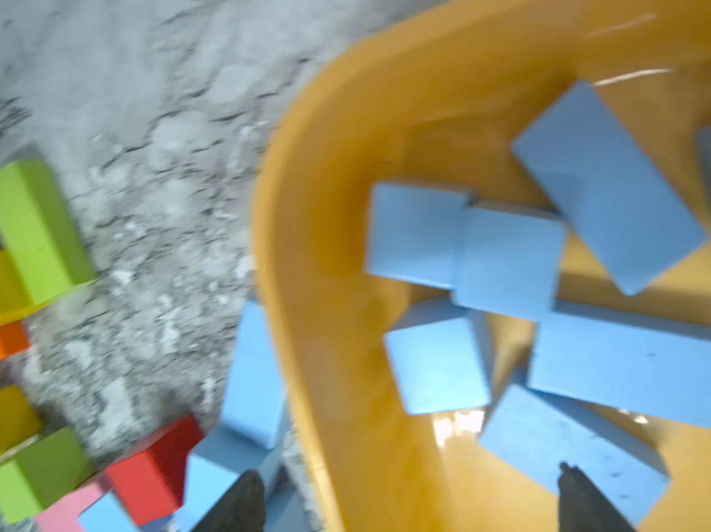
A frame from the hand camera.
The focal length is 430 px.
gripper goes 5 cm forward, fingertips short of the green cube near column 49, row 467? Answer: yep
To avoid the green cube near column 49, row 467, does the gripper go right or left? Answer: right
